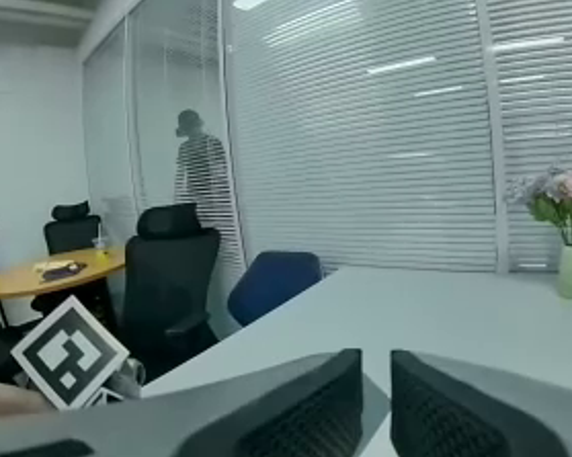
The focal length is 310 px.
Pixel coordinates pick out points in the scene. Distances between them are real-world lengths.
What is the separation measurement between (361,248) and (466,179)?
0.435 meters

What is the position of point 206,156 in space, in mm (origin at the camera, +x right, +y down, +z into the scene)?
(-400, -345, 1533)

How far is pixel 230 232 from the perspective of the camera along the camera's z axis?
4.912ft

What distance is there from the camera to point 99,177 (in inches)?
103.98

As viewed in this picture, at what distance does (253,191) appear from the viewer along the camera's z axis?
135.5 centimetres

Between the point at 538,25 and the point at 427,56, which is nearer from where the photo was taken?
the point at 538,25

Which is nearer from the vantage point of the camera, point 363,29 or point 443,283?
point 443,283

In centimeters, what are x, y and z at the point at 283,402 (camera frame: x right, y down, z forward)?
(-0.2, 4.5, 7.7)

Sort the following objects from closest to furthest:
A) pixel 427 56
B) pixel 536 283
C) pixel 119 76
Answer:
pixel 536 283 < pixel 427 56 < pixel 119 76

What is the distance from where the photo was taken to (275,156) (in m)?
1.230

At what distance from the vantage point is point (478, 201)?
75.9cm

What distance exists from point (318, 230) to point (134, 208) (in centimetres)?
158.2

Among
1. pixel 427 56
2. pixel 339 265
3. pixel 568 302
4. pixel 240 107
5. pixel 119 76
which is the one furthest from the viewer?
pixel 119 76

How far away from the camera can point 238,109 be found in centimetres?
132.1

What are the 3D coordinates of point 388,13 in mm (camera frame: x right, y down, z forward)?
(290, -687, 806)

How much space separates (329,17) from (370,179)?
1.976 ft

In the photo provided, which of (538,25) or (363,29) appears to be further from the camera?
(363,29)

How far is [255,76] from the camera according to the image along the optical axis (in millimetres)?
1224

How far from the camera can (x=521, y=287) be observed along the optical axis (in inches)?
24.43

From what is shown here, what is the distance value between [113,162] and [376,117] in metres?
2.178

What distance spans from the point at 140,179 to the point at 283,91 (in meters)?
1.372

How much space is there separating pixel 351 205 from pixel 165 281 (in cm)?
94.7

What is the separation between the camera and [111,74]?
2219mm
